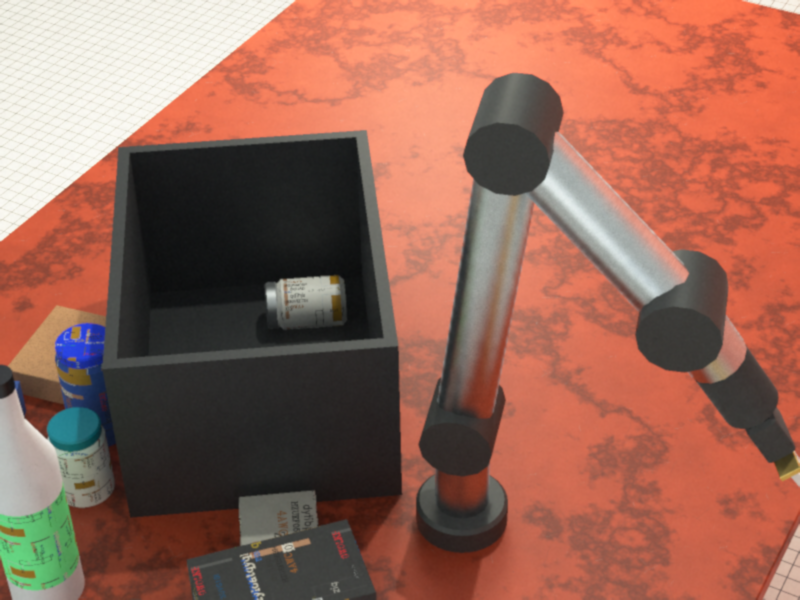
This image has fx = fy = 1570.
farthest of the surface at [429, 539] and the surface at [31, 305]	The surface at [31, 305]
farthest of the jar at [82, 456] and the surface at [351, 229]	The surface at [351, 229]
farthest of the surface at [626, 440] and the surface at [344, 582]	The surface at [626, 440]
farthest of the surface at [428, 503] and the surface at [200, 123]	The surface at [200, 123]
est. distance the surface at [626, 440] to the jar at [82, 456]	0.61 m
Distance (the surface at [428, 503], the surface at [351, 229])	0.44 m
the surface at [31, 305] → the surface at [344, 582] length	0.67 m
